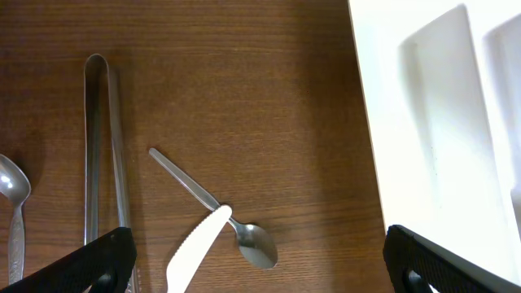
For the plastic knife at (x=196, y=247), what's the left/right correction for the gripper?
left by 2.1 inches
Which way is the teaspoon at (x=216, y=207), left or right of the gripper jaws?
left
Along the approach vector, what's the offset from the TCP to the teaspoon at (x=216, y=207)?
4.3 inches
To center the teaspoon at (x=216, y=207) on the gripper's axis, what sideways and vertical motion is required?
left by 1.5 inches, down by 2.8 inches
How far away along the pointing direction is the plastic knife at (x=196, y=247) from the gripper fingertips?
3.5 inches
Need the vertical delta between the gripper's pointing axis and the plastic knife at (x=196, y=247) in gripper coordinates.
down by 3.9 inches
